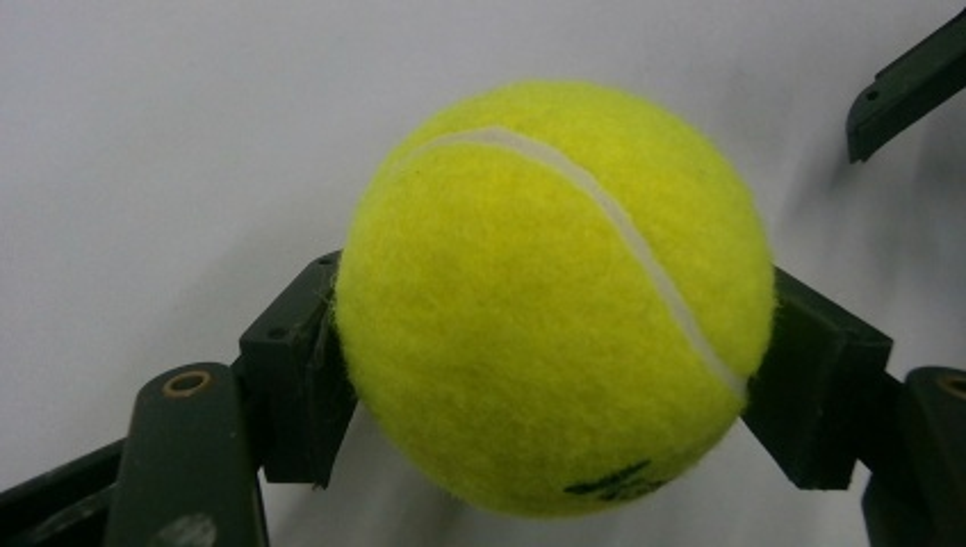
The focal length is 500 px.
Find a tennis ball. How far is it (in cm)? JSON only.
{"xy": [554, 299], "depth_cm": 4.5}
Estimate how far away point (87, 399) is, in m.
0.11
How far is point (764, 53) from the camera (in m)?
0.20
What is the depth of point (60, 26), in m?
0.14
